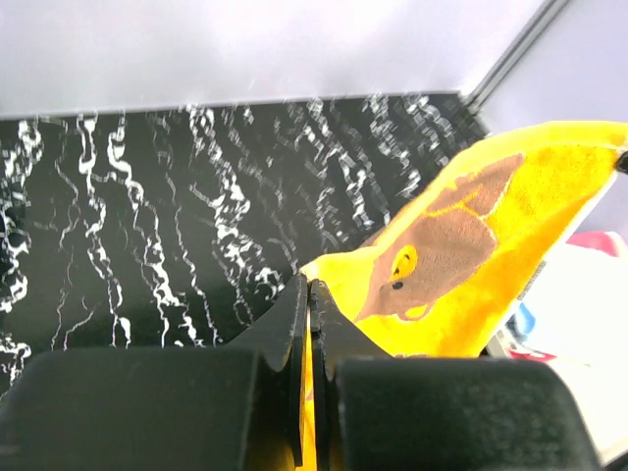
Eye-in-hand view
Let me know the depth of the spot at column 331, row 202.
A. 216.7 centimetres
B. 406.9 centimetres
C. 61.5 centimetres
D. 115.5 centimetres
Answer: C. 61.5 centimetres
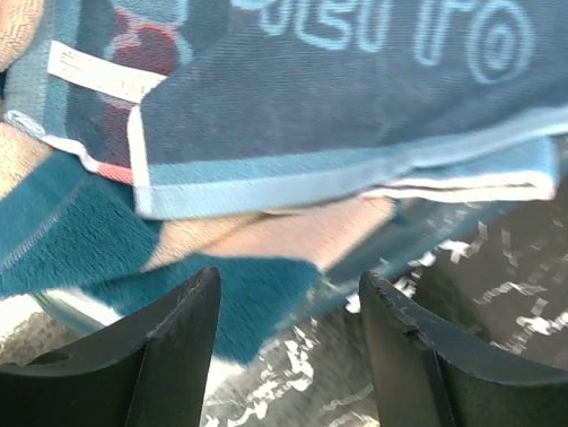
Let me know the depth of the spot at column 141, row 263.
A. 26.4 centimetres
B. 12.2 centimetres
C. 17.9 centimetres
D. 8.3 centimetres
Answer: C. 17.9 centimetres
